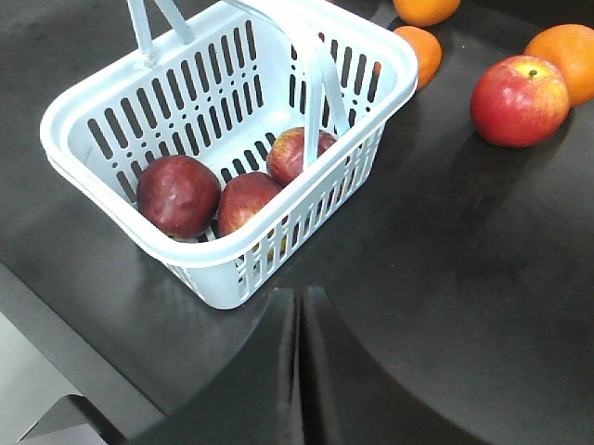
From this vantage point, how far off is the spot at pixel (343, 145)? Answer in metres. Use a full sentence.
The z-distance from the camera to the spot at pixel (343, 145) is 0.320 m.
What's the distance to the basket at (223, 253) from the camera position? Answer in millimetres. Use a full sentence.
Seen from the camera, the basket at (223, 253) lies at a depth of 282 mm.
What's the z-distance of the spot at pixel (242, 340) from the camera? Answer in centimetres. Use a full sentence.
Seen from the camera, the spot at pixel (242, 340) lies at a depth of 39.2 cm.
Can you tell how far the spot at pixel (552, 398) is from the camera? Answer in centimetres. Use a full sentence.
The camera sees the spot at pixel (552, 398) at a depth of 36.8 cm.
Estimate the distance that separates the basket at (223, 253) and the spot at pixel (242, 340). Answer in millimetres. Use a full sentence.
The real-world distance between the basket at (223, 253) and the spot at pixel (242, 340) is approximately 138 mm.
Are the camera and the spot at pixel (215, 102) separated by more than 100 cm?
no
